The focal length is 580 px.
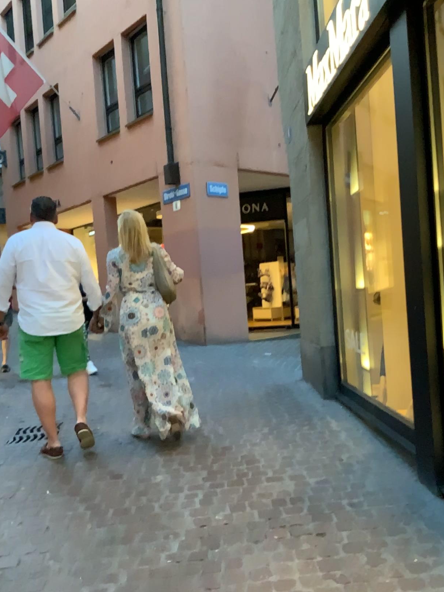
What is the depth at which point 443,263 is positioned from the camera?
2.93m

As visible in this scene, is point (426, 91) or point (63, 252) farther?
point (63, 252)

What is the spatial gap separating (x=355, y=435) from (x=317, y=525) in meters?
1.40

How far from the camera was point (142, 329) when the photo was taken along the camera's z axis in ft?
13.5

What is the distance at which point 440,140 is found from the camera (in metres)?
2.96

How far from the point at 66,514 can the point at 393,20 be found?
3064 millimetres

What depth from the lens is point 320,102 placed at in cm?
435

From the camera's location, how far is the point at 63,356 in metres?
4.04

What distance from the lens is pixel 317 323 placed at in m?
4.97

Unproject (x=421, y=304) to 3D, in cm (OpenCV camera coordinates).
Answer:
(100, 4, 294)

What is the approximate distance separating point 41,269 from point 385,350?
2294mm

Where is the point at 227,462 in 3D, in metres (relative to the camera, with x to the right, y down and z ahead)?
(0.03, 1.06, 3.67)

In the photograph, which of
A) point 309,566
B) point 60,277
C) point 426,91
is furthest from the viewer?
point 60,277

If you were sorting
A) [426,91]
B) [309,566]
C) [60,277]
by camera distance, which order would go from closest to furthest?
[309,566] < [426,91] < [60,277]

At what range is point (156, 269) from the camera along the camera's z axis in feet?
13.8

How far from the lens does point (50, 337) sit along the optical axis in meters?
3.97

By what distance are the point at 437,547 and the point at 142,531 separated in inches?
52.9

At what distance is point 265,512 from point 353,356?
6.48 feet

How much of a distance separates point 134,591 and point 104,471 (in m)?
1.41

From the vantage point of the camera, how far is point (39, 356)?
12.9ft

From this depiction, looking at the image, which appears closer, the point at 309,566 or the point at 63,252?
the point at 309,566

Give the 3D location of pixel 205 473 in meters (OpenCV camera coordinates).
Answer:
(-0.10, 1.07, 3.50)
